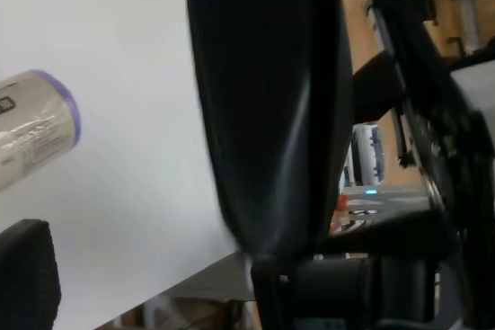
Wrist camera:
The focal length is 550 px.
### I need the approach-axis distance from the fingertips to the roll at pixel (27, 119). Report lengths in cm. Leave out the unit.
21.1

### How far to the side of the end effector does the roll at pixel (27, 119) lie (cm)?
left: 14.5

